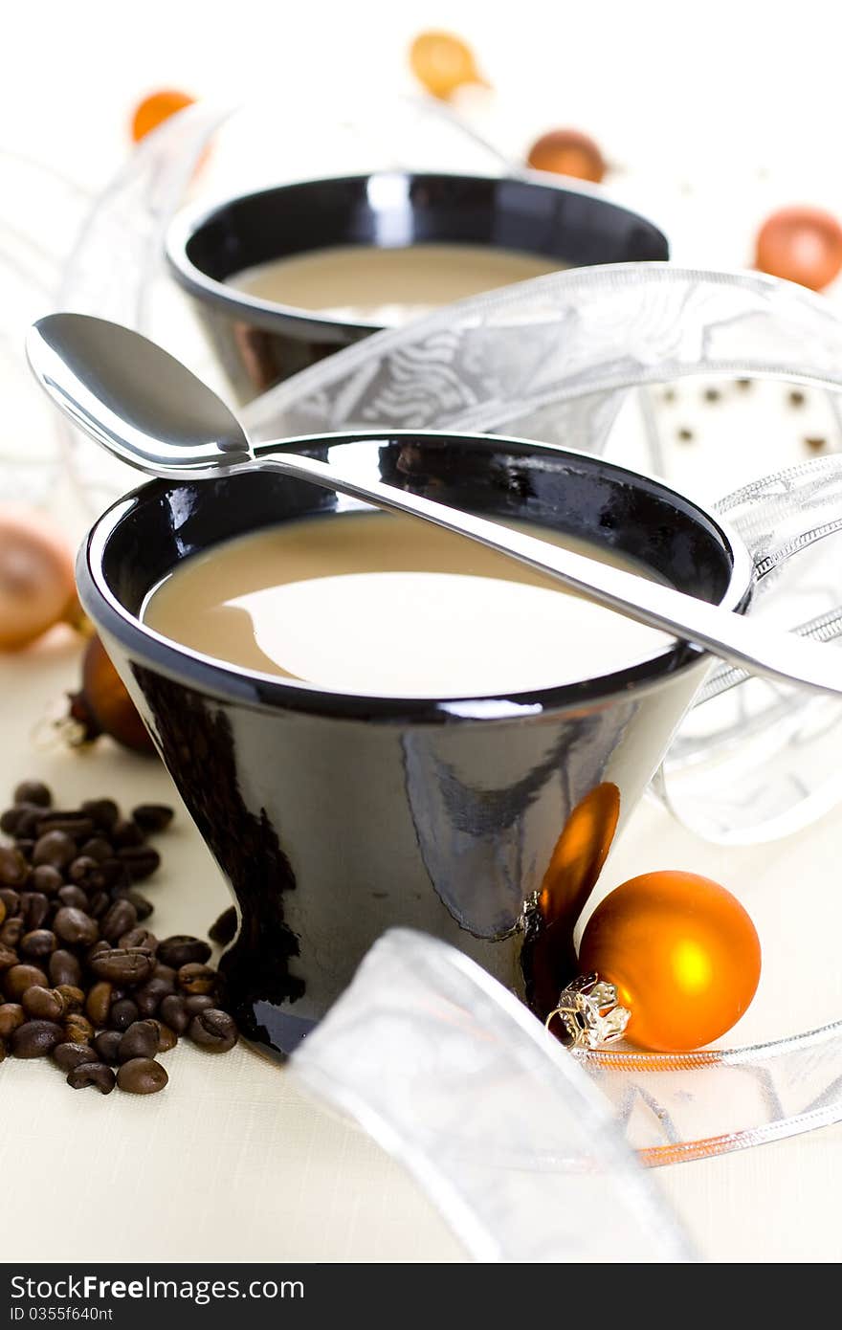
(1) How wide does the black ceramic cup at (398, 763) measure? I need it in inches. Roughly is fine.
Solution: Around 4in across.
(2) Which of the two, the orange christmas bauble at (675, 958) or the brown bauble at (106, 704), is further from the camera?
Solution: The brown bauble lies farther out.
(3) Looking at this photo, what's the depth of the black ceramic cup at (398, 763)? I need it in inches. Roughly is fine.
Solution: About 16in.
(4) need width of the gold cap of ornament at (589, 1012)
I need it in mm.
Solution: I'd say 13mm.
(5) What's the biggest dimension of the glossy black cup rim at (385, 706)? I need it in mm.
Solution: I'd guess 100mm.
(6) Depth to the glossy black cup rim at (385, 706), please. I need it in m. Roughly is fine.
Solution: I'd say 0.39m.
